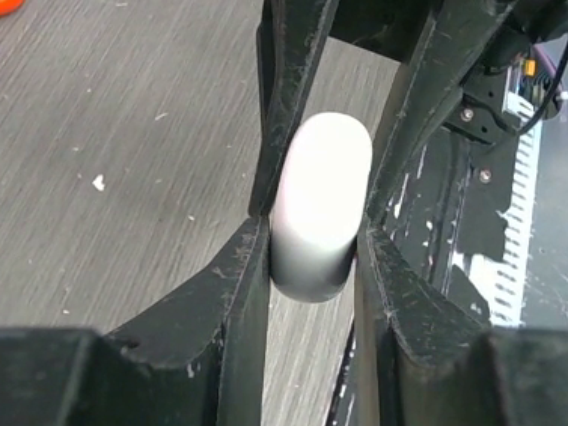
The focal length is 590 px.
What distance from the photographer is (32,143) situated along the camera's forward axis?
1.245ft

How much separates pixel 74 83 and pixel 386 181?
307mm

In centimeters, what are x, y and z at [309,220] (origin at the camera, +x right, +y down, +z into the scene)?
(0.6, 0.2, 13.0)

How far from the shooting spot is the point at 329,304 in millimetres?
408

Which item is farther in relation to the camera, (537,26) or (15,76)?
(537,26)

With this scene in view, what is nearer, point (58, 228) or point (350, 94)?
point (58, 228)

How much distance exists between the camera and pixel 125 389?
48 mm

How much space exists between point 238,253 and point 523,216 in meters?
0.425

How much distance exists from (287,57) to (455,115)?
370 millimetres

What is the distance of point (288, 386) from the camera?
15.04 inches

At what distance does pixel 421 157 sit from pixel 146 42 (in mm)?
231

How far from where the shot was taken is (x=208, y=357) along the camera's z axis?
0.236 feet

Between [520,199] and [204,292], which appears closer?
[204,292]

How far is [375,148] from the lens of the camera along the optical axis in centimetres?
16.1

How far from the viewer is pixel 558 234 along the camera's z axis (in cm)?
49.3

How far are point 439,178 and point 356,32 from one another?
0.296 meters

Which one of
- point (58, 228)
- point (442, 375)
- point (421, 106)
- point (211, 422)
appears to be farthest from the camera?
point (58, 228)

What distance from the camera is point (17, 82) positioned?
1.277 ft

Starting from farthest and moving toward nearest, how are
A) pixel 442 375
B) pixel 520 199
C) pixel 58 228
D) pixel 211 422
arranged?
pixel 520 199 → pixel 58 228 → pixel 211 422 → pixel 442 375

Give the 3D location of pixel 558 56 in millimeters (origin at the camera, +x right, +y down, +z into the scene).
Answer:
(280, -159, 576)

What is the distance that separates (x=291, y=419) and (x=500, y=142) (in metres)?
0.294

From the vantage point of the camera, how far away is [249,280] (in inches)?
4.24

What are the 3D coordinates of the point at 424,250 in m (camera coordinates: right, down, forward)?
(0.106, 0.028, 0.446)
